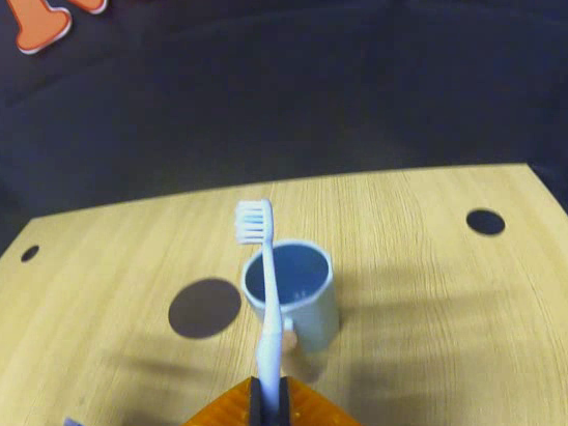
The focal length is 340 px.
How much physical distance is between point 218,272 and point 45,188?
1.643ft

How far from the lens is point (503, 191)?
423mm

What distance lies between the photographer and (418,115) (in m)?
0.414

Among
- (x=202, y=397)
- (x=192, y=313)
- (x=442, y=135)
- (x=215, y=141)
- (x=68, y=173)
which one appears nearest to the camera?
(x=202, y=397)

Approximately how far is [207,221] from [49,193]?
420mm

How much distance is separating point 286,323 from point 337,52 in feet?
1.132

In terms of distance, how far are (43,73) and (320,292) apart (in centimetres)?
54.0

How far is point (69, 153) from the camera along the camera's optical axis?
1.712 feet

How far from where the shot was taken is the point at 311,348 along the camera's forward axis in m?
0.286

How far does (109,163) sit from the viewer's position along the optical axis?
53.7 centimetres

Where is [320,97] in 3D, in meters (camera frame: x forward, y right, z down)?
(0.415, 0.050, -0.172)

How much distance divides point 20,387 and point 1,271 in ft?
1.317

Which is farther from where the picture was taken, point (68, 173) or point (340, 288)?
point (68, 173)

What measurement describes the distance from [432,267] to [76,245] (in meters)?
0.611

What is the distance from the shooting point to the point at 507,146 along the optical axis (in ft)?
1.381

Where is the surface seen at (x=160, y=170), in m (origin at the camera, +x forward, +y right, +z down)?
(0.543, -0.211, -0.086)

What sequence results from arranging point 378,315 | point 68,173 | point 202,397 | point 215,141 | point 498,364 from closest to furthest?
point 498,364
point 202,397
point 378,315
point 215,141
point 68,173

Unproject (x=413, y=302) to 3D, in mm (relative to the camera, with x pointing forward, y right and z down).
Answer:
(322, 138, 104)

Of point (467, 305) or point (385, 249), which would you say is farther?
point (385, 249)

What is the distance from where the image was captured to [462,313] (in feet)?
0.964

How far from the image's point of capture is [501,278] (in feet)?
1.031

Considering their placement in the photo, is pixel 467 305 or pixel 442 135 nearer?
pixel 467 305

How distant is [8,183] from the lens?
0.594 meters
